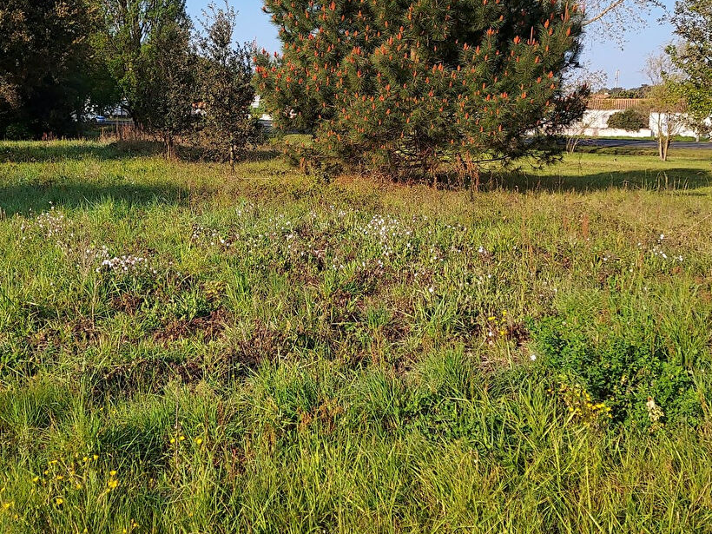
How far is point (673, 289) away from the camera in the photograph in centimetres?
569

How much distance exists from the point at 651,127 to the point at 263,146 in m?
27.9

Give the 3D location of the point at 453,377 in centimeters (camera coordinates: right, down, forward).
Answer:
(51, 59, 377)

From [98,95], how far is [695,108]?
21.3 metres

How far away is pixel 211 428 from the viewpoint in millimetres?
3098

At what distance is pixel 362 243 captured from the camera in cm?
665

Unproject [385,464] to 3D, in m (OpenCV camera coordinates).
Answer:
(0.11, 0.81, 2.86)

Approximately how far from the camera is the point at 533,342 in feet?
14.1

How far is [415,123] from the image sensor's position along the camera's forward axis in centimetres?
1153

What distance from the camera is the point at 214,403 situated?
328cm

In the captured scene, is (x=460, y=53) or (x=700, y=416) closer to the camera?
(x=700, y=416)

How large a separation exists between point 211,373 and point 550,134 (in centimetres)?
1057

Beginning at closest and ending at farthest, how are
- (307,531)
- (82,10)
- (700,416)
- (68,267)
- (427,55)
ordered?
(307,531)
(700,416)
(68,267)
(427,55)
(82,10)

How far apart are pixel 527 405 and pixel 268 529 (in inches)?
59.3

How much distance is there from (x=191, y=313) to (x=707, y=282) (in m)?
4.34

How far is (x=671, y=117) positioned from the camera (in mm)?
29969

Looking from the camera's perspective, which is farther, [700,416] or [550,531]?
[700,416]

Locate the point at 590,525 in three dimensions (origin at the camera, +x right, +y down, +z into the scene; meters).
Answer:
(0.83, 0.93, 2.63)

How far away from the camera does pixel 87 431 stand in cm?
284

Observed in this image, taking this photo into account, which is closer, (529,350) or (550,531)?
(550,531)

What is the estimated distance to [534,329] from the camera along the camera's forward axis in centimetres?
431

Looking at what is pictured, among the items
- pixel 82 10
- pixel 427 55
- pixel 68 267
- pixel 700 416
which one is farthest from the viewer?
pixel 82 10

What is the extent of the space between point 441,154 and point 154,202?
5802mm
